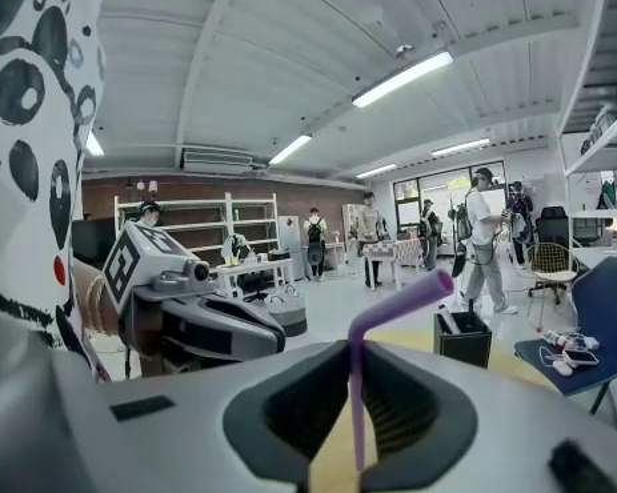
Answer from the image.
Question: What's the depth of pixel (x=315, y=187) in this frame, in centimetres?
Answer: 542 centimetres.

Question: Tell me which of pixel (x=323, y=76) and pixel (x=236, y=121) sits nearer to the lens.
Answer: Pixel (x=323, y=76).

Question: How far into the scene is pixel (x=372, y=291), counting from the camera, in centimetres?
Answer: 318 centimetres.

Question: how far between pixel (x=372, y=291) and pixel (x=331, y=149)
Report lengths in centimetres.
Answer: 308 centimetres.

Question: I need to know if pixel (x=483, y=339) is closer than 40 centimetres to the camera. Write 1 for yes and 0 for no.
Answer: 1

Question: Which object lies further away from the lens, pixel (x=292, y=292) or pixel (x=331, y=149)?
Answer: Pixel (x=331, y=149).

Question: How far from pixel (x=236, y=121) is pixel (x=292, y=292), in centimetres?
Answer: 270 centimetres.

